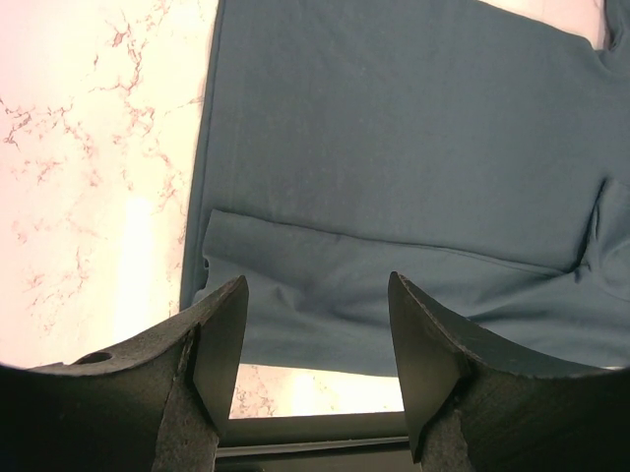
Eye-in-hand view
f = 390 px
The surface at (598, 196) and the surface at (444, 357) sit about 43.2 cm from each other.
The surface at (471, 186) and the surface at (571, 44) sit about 18.8 cm from each other.
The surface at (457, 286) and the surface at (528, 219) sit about 10.4 cm from each other.
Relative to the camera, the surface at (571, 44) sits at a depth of 38.5 cm.
